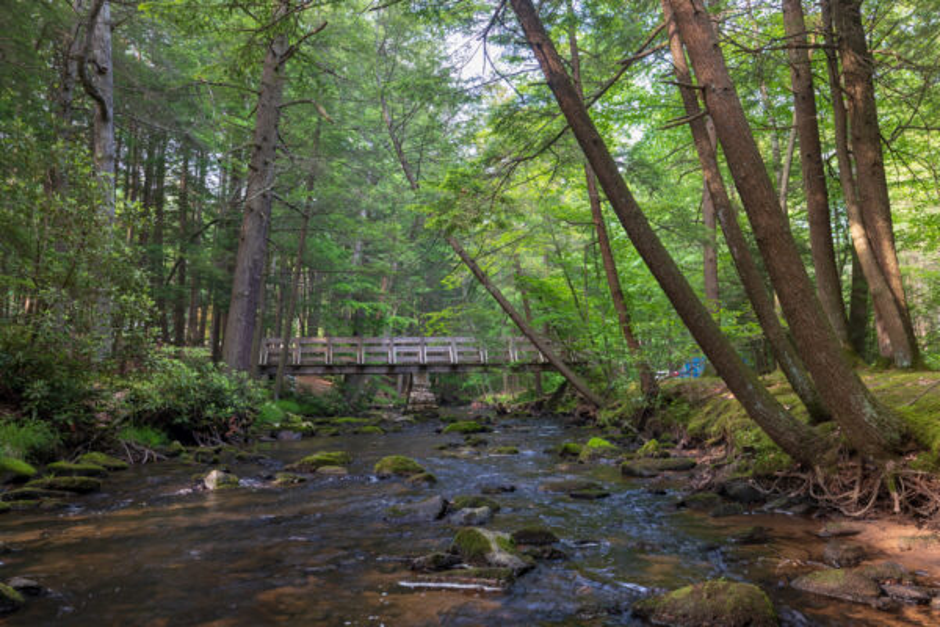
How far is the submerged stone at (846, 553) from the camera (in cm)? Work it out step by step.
Opposite edges: (822, 553), (865, 555)
Real size: about 29.4 cm
Size in the image = sqrt((865 - 822)^2 + (555 - 553)^2) = 43 px
Focal length: about 540 px
Distance = focal length * real size / size in the image = 540 * 29.4 / 43 = 369.2 cm
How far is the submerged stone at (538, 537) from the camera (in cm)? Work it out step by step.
Opposite edges: (511, 537), (557, 537)
Real size: about 37.9 cm
Size in the image = 557 - 511 = 46 px
Distance = focal length * real size / size in the image = 540 * 37.9 / 46 = 444.9 cm
